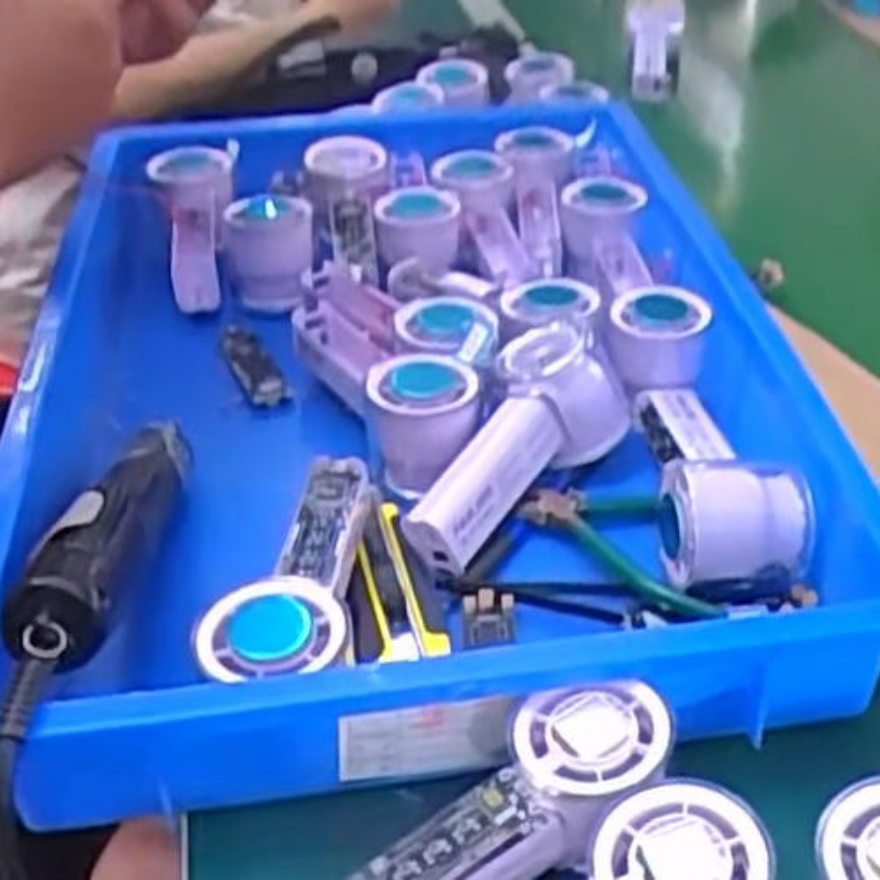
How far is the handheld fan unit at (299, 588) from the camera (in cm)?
50.8
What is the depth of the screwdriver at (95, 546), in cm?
51.4
